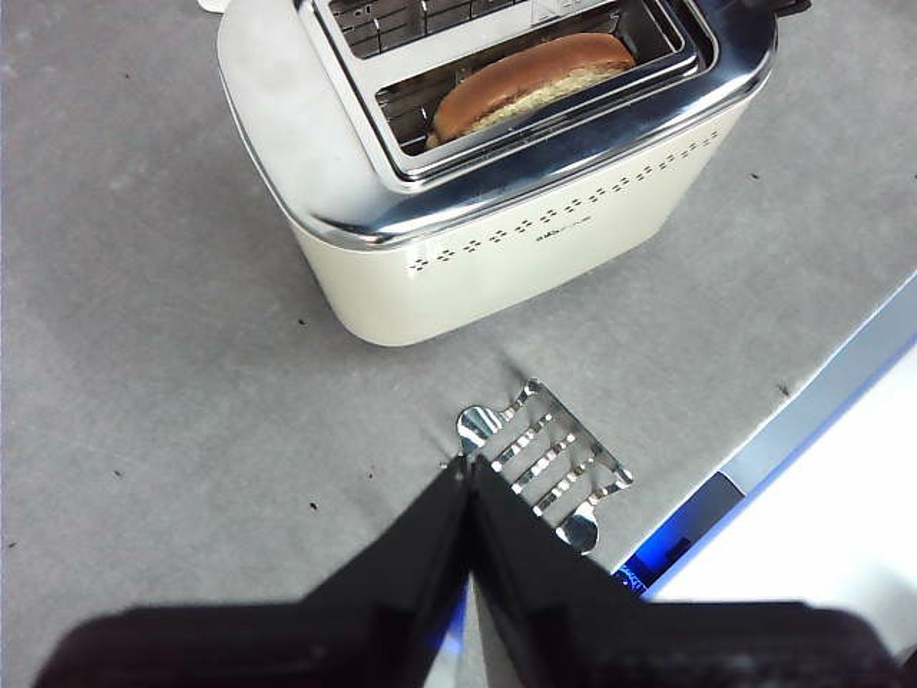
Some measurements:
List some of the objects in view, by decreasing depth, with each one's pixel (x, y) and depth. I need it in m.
1. metal slotted utensil: [536, 430], 0.429 m
2. bread bun: [530, 79], 0.294 m
3. cream toaster: [333, 102], 0.284 m

